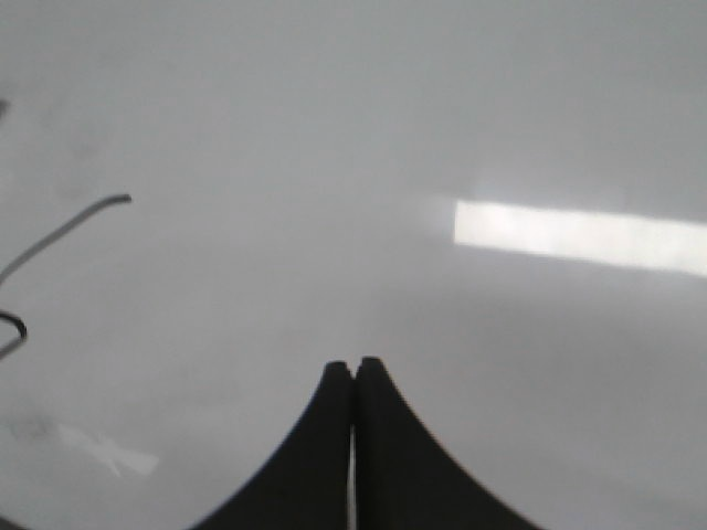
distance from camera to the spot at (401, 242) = 20.1 cm.
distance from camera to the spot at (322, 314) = 20.4 cm.
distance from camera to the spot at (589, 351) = 17.5 cm.
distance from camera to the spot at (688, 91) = 19.5 cm.
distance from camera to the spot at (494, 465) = 17.3 cm.
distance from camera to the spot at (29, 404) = 22.1 cm.
